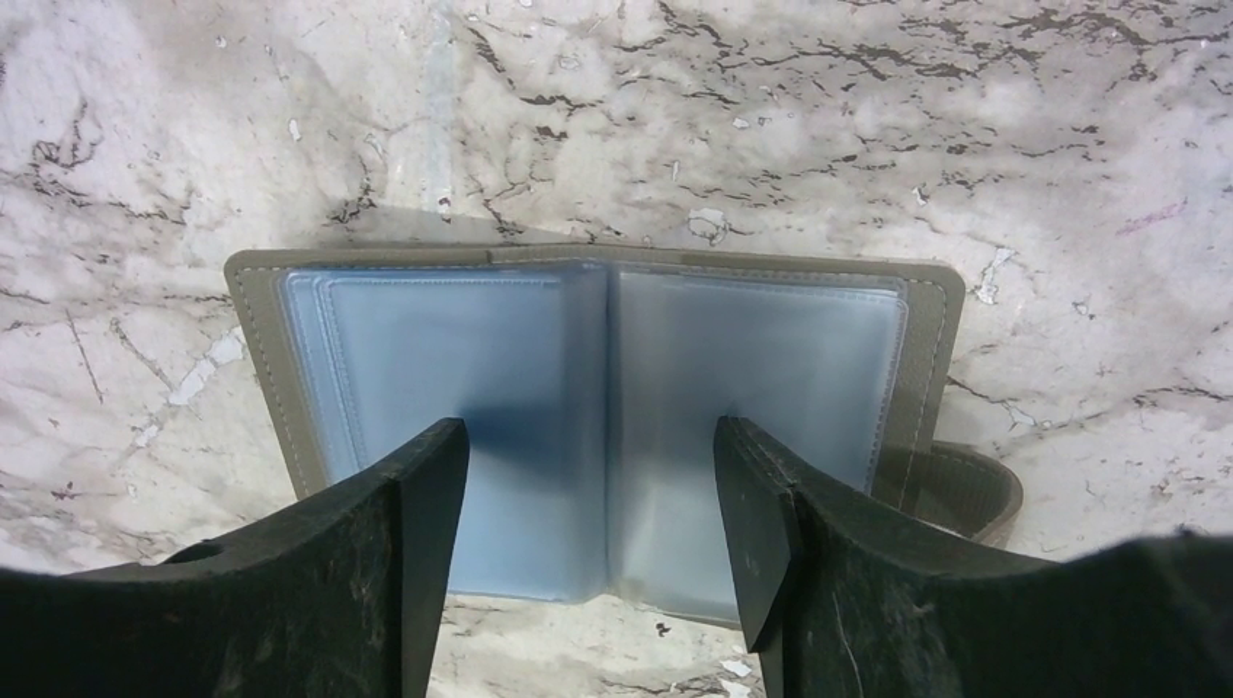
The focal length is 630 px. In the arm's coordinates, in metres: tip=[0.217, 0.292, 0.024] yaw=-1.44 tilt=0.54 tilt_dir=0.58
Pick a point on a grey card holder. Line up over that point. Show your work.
Grey card holder: pixel (588, 348)
Going straight down, the gripper lands at: (592, 430)
Offset right in the image ~ -0.001 m
Offset up in the image ~ 0.021 m
Image right, in the arm's axes = (cos(yaw), sin(yaw)) = (cos(-1.44), sin(-1.44)) = (0.130, -0.991)
Image up, in the arm's axes = (-sin(yaw), cos(yaw)) = (0.991, 0.130)
Move = offset right * image right + offset up * image up = -0.001 * (0.130, -0.991) + 0.021 * (0.991, 0.130) = (0.021, 0.004) m
Target = tip + move = (0.217, 0.292) + (0.021, 0.004) = (0.238, 0.296) m
Distance to move = sqrt(0.021**2 + 0.004**2) = 0.021 m
Already lined up (within 0.02 m)? 0.021 >= 0.02, so no
